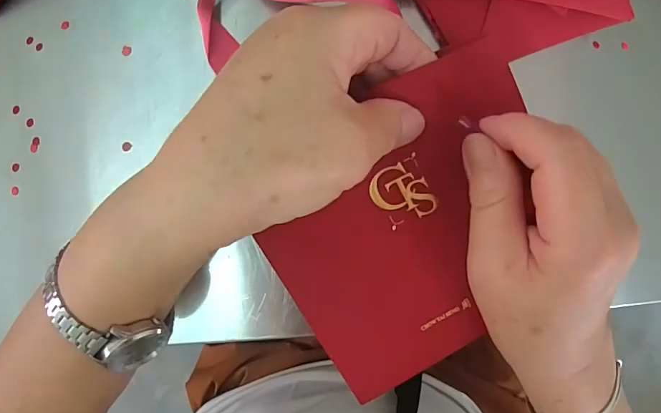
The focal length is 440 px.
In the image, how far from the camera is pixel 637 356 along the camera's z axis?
107.9cm

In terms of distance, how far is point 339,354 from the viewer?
0.212 metres

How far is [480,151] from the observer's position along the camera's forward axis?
6.47 inches

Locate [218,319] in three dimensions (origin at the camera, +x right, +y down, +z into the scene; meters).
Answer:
(-0.102, 0.100, 0.378)

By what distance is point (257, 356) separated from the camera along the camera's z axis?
0.351 metres

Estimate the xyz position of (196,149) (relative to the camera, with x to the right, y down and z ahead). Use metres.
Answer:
(-0.040, -0.018, 0.126)

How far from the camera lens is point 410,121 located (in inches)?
7.02

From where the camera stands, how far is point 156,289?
151 millimetres

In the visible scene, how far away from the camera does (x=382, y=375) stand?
213 mm

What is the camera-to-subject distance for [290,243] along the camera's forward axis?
208mm

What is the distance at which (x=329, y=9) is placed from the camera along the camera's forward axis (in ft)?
0.461
